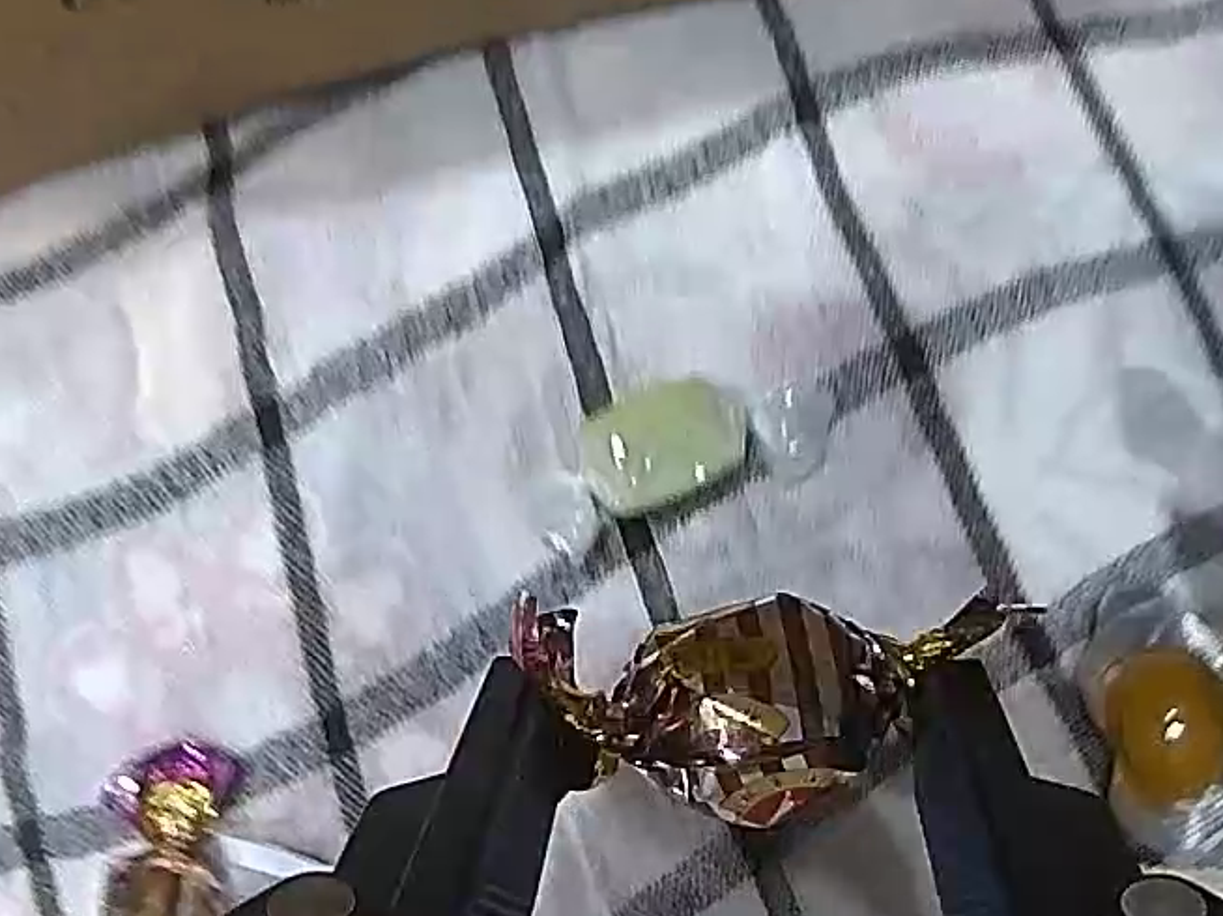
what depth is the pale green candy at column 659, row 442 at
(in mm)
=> About 184 mm
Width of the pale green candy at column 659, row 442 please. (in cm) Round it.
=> About 2 cm
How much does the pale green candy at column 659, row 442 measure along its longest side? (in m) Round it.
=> About 0.03 m
